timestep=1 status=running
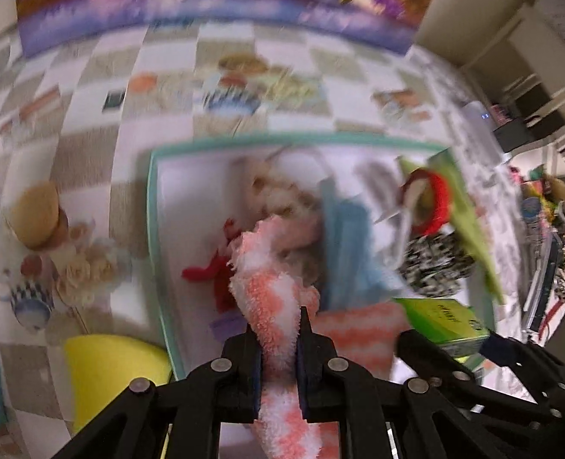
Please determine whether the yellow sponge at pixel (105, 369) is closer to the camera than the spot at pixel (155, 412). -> no
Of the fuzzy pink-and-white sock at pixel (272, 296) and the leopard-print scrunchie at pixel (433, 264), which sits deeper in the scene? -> the leopard-print scrunchie
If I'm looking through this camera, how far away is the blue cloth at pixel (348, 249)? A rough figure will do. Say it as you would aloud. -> one hundred fifty-seven millimetres
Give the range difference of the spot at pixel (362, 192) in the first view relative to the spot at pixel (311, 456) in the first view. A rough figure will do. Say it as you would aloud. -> one hundred thirty-six millimetres
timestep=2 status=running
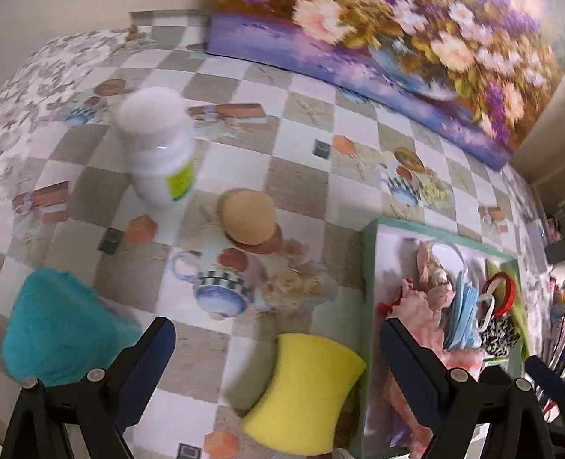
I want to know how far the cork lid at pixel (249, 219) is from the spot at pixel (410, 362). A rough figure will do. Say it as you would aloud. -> one hundred eighty-five millimetres
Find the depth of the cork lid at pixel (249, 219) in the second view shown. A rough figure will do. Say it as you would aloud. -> two hundred thirty-seven millimetres
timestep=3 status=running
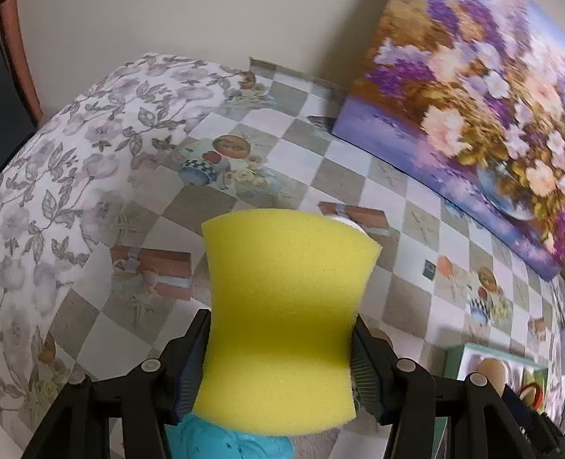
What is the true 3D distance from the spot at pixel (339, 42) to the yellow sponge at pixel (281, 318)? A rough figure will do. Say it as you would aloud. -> four hundred fifty-six millimetres
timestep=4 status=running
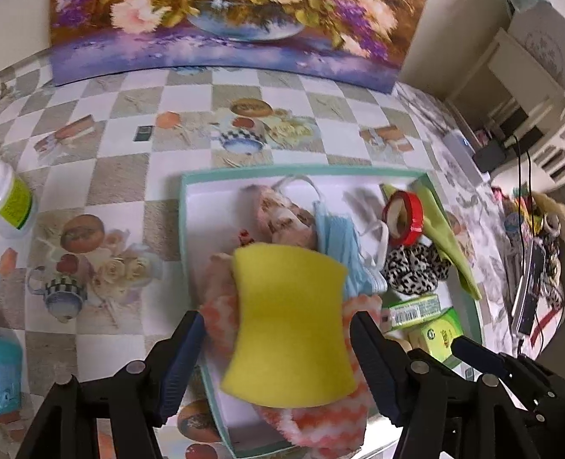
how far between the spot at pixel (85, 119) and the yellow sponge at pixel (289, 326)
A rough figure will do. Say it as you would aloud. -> three hundred forty millimetres
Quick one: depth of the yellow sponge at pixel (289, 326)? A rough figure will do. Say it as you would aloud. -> one hundred thirty-two millimetres
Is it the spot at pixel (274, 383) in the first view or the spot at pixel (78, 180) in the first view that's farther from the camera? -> the spot at pixel (78, 180) in the first view
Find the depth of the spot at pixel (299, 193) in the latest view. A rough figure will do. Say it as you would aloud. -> two hundred sixty-one millimetres
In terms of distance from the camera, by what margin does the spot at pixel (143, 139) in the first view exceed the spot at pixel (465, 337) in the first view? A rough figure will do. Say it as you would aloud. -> sixty-four millimetres
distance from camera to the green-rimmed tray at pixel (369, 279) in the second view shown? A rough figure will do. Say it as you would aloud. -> two hundred twenty-one millimetres
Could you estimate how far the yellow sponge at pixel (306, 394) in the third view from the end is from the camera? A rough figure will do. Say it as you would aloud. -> one hundred sixty-four millimetres
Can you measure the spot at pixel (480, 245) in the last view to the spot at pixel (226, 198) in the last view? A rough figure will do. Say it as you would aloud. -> three hundred seventy-six millimetres
